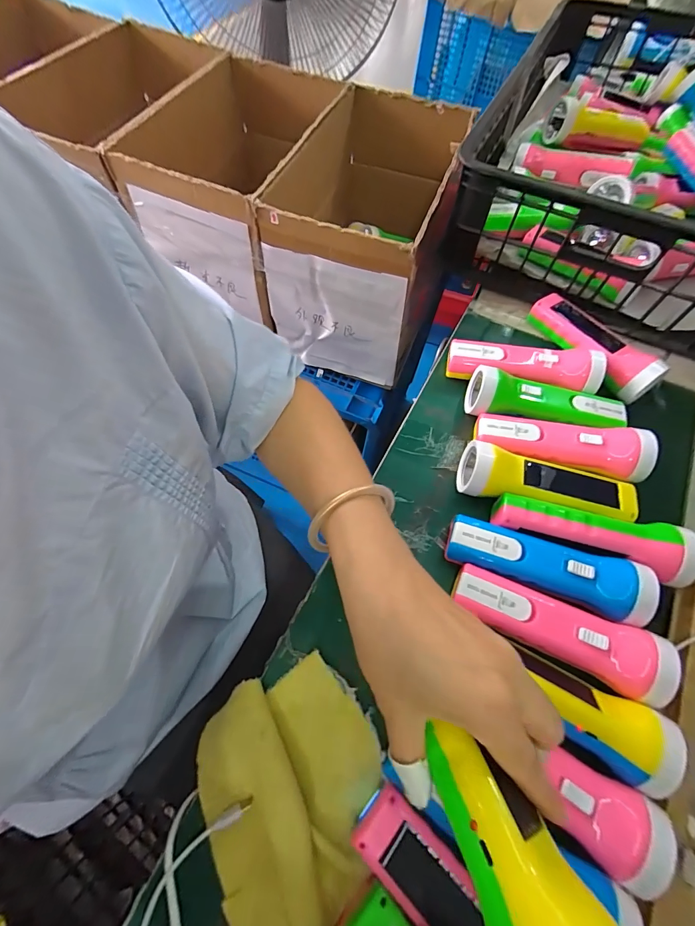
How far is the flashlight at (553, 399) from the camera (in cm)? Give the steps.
Opposite edges: (465, 391), (624, 406)
Physical size ~ 17.8 cm
Size in the image = sqrt((624 - 465)**2 + (406 - 391)**2) = 160 px
Focal length ~ 370 px
Depth = focal length * physical size / size in the image = 370 * 17.8 / 160 = 41.2 cm
